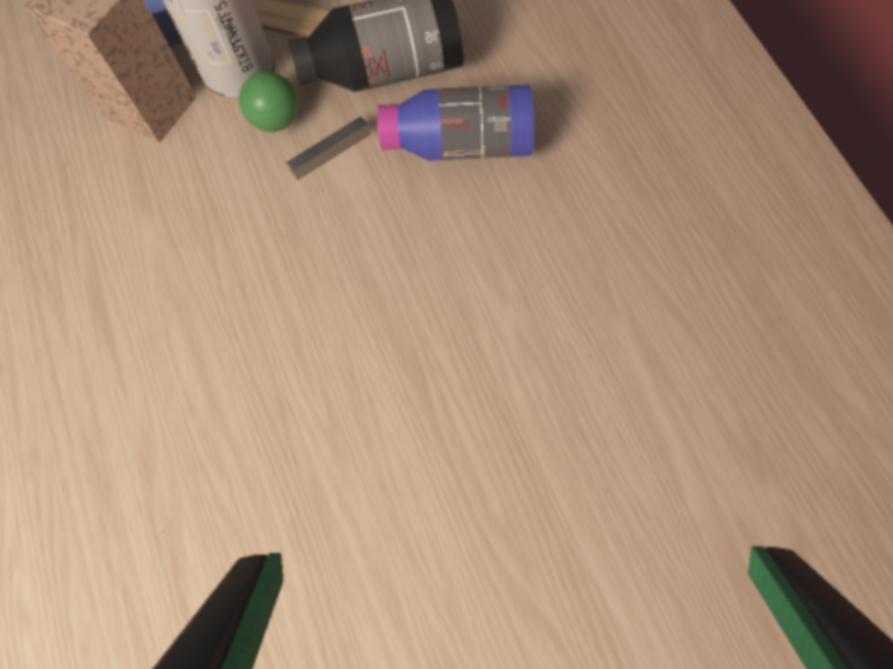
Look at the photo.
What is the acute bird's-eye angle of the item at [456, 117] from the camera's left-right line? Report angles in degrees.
2

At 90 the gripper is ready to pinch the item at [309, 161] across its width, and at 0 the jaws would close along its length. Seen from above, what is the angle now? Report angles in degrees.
37

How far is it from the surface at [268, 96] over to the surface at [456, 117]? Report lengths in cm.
12.8

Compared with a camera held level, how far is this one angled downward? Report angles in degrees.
67

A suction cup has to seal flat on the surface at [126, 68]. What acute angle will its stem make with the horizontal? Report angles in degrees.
0

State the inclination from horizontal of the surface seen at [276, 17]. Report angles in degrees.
0

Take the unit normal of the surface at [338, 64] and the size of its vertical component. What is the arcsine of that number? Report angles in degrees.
23

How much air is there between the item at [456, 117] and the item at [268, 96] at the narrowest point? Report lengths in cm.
5.9

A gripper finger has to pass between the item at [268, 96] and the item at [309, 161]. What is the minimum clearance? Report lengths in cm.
2.3

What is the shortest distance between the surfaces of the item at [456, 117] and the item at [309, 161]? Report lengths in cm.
1.0

